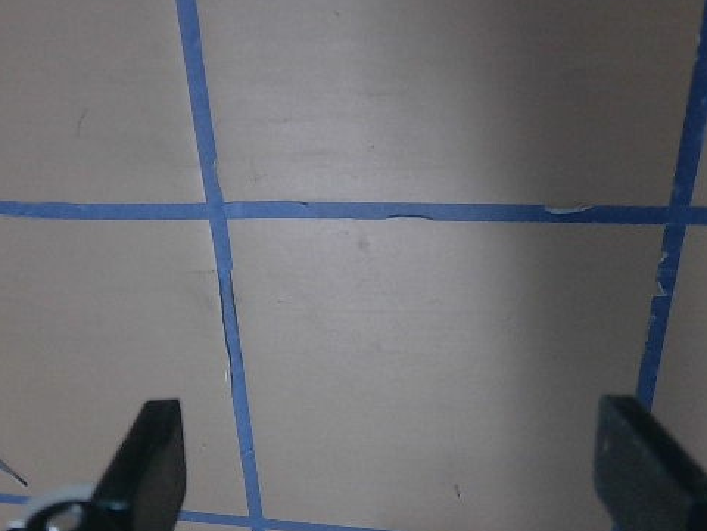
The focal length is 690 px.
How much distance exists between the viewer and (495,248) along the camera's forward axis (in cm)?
36.4

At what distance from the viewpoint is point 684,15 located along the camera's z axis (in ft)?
0.990

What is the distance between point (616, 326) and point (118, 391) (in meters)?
0.307

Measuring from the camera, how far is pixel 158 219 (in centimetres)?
38.5

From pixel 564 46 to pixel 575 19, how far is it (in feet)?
0.040

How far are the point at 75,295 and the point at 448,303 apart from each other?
0.224 m

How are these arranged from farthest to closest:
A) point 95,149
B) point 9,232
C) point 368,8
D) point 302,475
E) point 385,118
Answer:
point 302,475 > point 9,232 > point 95,149 > point 385,118 > point 368,8

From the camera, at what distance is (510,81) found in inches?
12.79

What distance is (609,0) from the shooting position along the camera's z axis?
303mm

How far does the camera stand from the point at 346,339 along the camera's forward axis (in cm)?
40.3

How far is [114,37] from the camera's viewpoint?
0.341 metres

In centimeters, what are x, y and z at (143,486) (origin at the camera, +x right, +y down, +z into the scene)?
(-3.5, 3.7, 11.6)

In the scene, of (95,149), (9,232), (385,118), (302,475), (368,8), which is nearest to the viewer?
(368,8)

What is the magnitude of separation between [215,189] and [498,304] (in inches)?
6.54

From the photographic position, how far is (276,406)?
433 mm

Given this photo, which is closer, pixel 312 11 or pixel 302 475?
pixel 312 11

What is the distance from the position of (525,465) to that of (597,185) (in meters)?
0.182

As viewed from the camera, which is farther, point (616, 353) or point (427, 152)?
point (616, 353)

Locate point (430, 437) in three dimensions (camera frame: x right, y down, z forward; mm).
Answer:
(47, 105, 427)

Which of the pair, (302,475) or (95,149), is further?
(302,475)

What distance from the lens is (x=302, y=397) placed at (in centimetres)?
42.7

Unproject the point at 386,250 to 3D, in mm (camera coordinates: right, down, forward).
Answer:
(18, -8, 373)

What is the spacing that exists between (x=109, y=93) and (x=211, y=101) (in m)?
0.055
